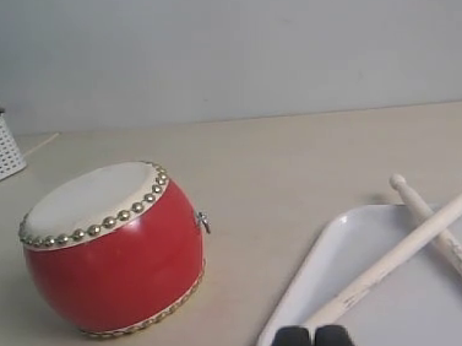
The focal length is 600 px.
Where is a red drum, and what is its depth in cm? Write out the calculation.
Pixel: (110, 242)
Edges: (52, 306), (180, 189)
Apparent span = sqrt((180 - 52)^2 + (306 - 189)^2) = 173 px
Physical span: about 13.2 cm
Depth = focal length * physical span / apparent span = 600 * 13.2 / 173 = 45.8 cm
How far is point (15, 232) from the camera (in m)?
0.736
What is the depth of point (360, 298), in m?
0.442
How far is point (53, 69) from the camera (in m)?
0.956
